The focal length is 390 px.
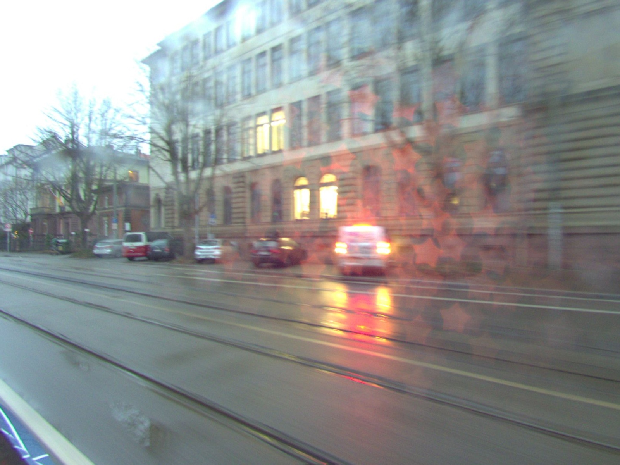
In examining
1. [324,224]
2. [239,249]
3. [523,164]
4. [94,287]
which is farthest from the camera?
[239,249]

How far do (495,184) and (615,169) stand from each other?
4.51 meters

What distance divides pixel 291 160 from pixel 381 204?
759 cm

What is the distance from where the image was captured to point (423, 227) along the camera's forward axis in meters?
19.9

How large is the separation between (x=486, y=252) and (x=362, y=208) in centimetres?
731

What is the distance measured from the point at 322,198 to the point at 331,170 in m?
2.03

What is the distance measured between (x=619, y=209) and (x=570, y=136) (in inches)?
130

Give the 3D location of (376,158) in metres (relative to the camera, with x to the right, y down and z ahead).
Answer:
(3.76, -4.07, 21.80)

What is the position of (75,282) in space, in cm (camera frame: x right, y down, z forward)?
(-910, 188, 1516)

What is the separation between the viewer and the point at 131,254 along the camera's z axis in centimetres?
2709

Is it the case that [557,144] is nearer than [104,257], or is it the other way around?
[557,144]

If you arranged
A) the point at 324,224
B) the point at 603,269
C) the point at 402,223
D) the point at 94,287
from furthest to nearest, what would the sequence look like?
the point at 324,224 > the point at 402,223 > the point at 603,269 > the point at 94,287

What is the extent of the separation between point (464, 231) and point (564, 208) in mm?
4249

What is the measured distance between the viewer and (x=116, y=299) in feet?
34.4

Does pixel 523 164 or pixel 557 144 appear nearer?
pixel 557 144

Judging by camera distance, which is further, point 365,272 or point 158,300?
point 365,272

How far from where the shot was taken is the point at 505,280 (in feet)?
44.9

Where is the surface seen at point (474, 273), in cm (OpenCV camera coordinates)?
(602, 145, 1410)

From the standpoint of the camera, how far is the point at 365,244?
14623mm

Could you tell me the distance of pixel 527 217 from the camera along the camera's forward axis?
16668 mm

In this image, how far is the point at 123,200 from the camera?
4397cm

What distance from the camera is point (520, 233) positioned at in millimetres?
16720

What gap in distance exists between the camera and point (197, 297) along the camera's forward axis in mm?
10756
